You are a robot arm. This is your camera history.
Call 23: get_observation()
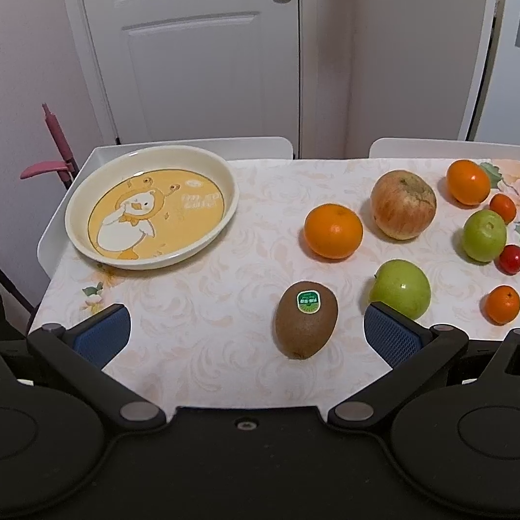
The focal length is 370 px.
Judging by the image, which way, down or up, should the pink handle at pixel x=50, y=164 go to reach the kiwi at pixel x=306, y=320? Down.
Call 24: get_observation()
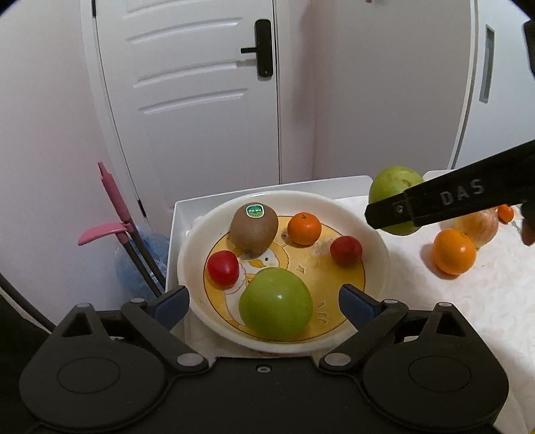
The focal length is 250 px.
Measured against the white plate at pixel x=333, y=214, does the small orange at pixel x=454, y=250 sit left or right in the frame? Right.
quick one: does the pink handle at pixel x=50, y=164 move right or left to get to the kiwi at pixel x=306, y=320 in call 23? Right.
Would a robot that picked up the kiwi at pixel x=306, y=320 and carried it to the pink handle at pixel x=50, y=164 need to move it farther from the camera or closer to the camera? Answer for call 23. Farther.
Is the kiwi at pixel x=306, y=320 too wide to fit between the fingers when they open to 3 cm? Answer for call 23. Yes.
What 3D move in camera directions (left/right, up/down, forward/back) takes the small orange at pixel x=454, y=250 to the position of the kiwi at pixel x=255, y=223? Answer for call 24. Left 21.6 cm, up 2.9 cm, forward 4.1 cm.
